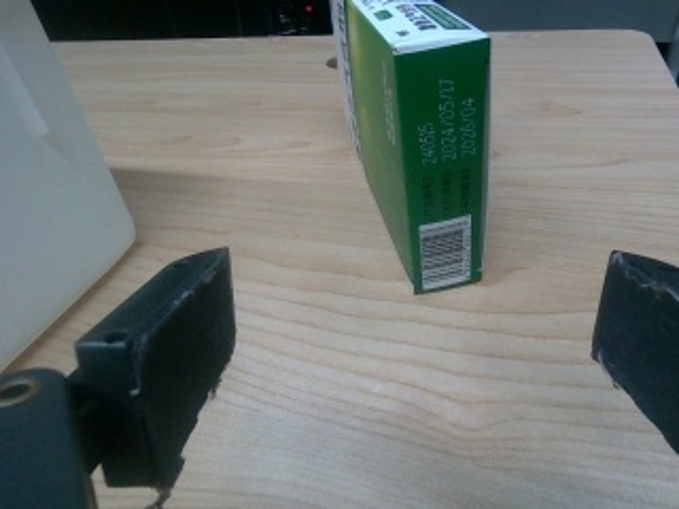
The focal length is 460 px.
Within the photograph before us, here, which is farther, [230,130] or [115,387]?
[230,130]

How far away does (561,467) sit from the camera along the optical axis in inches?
4.76

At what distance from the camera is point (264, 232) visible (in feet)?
0.73

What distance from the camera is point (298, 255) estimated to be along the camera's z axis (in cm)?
20.6

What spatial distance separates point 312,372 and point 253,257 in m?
0.07

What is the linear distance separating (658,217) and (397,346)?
133 millimetres

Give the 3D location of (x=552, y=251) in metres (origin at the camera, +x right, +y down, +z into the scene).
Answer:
(0.088, -0.001, 0.185)

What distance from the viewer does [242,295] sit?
191mm

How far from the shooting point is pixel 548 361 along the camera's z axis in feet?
0.48

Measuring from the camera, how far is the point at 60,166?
0.18 m

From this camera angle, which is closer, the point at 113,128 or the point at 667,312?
the point at 667,312

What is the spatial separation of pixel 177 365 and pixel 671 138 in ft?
0.91

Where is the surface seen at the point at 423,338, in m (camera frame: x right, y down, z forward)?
(0.030, 0.030, 0.161)

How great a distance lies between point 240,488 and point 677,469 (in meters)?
0.12

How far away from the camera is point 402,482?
12.4 cm

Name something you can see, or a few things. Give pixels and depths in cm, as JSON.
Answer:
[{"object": "carton", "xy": [419, 136], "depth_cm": 13.6}]

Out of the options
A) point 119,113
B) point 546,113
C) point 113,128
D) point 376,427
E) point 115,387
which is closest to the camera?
point 115,387

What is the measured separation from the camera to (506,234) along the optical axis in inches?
7.79
